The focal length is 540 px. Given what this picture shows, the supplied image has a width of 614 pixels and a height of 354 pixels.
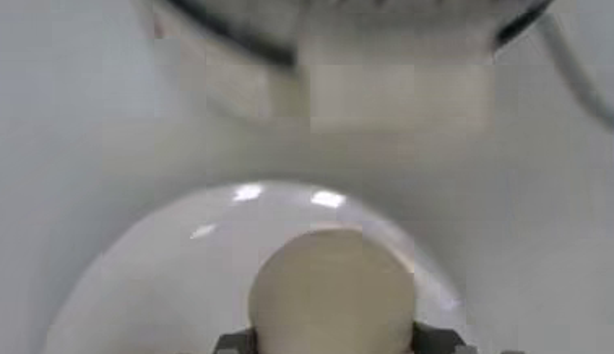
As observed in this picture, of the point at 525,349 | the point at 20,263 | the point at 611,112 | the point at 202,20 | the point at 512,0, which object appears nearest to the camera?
the point at 512,0

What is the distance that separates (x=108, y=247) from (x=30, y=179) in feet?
0.270

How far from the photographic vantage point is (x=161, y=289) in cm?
37.5

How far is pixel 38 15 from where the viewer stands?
1.329 ft

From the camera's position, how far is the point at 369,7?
20.6cm

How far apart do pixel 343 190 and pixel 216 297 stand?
12.5 centimetres

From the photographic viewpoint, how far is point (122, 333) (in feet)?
1.204

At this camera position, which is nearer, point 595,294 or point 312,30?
point 312,30

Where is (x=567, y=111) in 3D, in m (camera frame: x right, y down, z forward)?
(0.220, -0.055, 0.452)

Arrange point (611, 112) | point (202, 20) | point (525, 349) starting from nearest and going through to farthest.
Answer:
point (202, 20), point (525, 349), point (611, 112)

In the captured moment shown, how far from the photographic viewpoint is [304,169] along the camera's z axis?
1.358 ft

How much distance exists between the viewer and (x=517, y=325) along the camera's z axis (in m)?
0.418

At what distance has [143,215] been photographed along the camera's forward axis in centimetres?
39.2

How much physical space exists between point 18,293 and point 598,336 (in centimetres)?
45.0

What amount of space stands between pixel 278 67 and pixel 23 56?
0.239 meters

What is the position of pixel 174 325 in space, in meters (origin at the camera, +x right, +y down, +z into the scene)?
(-0.094, 0.106, 0.377)

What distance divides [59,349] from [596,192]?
1.419ft

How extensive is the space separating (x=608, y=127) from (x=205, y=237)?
0.349 meters

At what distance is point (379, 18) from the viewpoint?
0.211 m

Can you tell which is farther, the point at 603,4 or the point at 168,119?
the point at 603,4

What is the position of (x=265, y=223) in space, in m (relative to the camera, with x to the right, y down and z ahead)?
(-0.030, 0.034, 0.388)

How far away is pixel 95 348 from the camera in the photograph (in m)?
0.360
